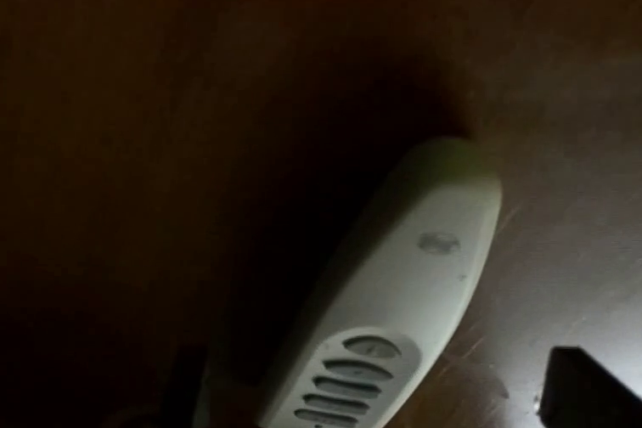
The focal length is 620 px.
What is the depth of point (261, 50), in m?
0.170
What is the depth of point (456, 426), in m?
0.291
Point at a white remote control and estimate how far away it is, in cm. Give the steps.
Position in the image: (392, 293)
Endpoints: (331, 263), (450, 336)
Size in pixels = sqrt((450 - 331)^2 + (336 - 263)^2) = 140 px
Real size: about 5.0 cm
Distance = focal length * real size / size in pixels = 620 * 5.0 / 140 = 22.1 cm
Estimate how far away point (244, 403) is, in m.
0.280
